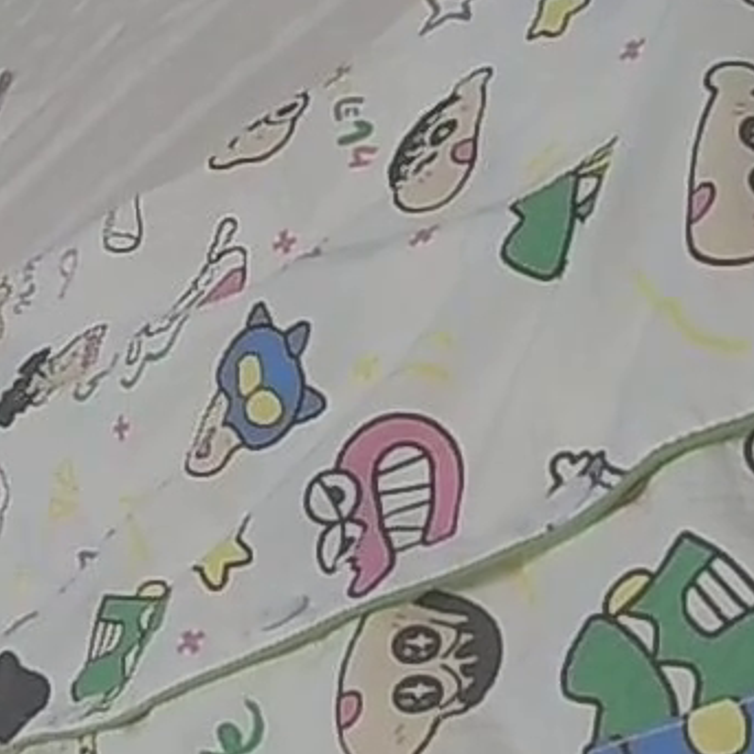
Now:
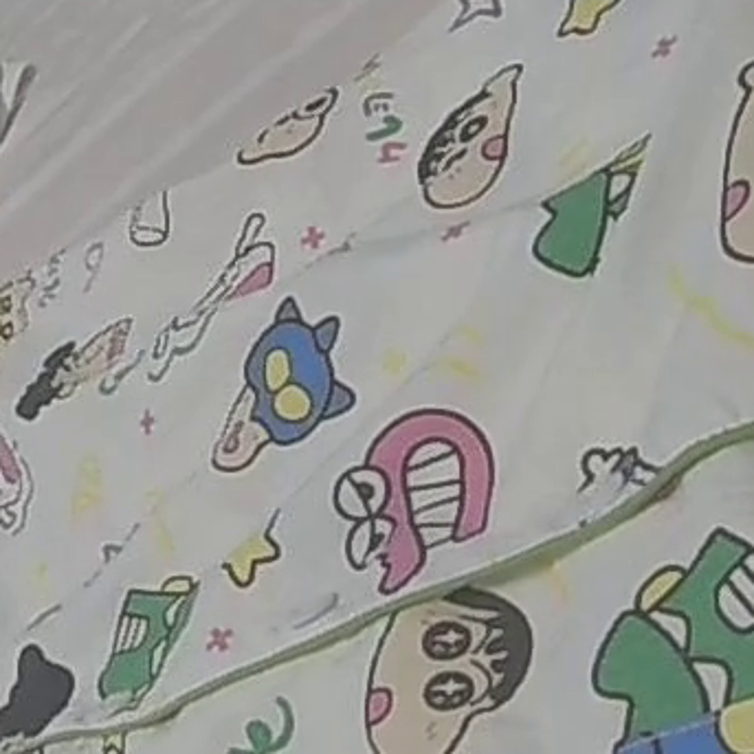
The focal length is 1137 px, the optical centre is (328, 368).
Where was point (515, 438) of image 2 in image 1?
[484, 441]
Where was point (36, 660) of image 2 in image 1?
[11, 666]
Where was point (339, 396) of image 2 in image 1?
[310, 401]
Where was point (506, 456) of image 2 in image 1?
[475, 459]
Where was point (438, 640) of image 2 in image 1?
[407, 644]
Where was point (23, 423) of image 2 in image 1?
out of view
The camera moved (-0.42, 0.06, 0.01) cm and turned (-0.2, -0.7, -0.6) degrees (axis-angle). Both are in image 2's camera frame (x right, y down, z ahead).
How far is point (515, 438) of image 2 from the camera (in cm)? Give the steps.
Match in image 1: (484, 441)
Lens distortion: small
Corrected for the turn = (484, 441) rotated by (0.2, 0.7, 0.6) degrees = (497, 439)
Shift in x = 497 - 515 = -18 px
Pixels from centre = 497 - 328 = 169 px
Depth = (focal length * move right - pixels from centre * move ahead) / shift = (1137 * (-0.42) - 169 * 0.01) / (-18) = (-477.54 - 1.69) / (-18) = -479.23 / (-18) = 26.6 cm
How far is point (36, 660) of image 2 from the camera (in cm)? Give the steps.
Match in image 1: (11, 666)
Lens distortion: too large to triangulate
Depth ≈ 36.7 cm
